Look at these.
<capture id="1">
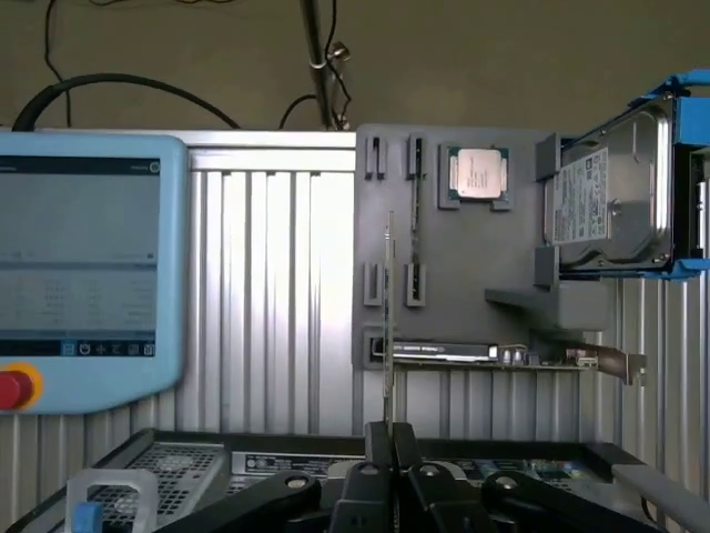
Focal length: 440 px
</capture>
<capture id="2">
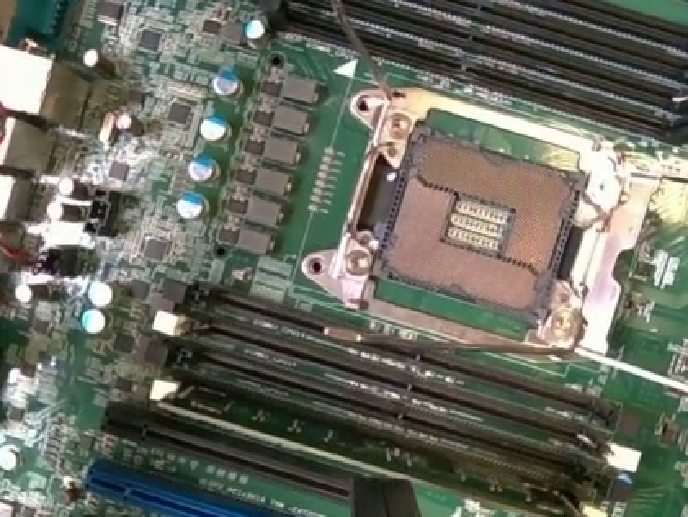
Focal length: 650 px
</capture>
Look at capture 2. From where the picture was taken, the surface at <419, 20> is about 21 centimetres away.
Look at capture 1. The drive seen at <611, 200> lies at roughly 29 centimetres from the camera.
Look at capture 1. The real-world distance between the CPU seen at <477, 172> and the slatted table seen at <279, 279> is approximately 20 centimetres.
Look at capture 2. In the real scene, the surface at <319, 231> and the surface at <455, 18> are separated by 8 centimetres, point to point.
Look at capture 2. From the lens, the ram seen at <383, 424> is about 21 centimetres away.
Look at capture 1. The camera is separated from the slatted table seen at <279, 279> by 39 centimetres.
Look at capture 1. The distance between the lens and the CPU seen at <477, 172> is 38 centimetres.
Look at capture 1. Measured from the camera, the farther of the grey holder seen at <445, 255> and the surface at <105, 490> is the grey holder seen at <445, 255>.
